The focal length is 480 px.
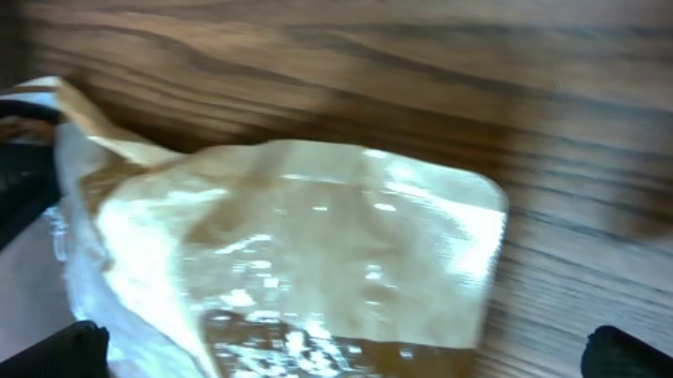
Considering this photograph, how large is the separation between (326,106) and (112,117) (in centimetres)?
10.4

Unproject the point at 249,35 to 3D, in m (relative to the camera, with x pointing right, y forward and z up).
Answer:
(-0.024, 0.135, 0.044)

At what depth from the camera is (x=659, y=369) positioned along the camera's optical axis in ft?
0.240

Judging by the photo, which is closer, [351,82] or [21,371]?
[21,371]

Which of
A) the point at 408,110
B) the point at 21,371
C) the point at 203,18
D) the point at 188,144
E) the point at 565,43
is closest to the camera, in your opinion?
the point at 21,371

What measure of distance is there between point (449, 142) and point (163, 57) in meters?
0.100

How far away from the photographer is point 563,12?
91mm

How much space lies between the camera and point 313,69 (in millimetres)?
129

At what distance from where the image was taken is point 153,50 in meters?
0.160

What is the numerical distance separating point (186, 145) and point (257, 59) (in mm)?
52

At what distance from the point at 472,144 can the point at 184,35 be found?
95mm

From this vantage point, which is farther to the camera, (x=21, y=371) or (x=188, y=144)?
(x=188, y=144)

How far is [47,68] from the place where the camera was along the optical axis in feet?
0.652

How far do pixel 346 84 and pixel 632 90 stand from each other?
66 mm

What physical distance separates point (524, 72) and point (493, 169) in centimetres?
2.5

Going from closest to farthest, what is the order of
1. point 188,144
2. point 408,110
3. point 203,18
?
1. point 408,110
2. point 203,18
3. point 188,144

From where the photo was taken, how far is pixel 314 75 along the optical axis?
0.130 m

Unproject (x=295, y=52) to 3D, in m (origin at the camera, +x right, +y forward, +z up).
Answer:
(-0.011, 0.129, 0.037)

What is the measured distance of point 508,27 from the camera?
0.320ft

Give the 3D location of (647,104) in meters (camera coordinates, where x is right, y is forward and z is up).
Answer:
(0.061, 0.090, 0.017)

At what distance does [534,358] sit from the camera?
0.134 m

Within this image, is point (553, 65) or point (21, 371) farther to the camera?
point (553, 65)

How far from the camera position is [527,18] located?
0.095 m
